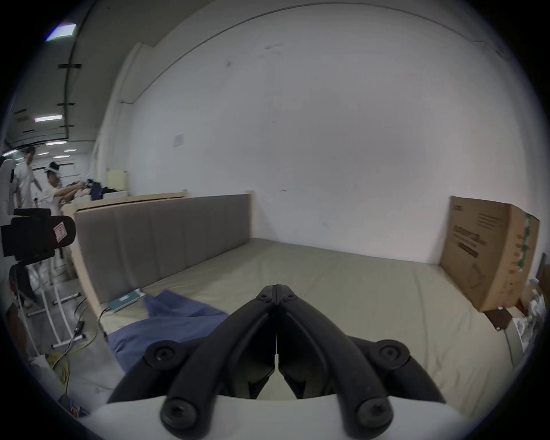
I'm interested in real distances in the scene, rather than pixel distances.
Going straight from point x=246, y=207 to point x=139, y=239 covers 80cm.
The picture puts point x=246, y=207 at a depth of 121cm.
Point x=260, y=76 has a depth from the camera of 109cm.
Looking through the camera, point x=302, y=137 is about 106cm away.
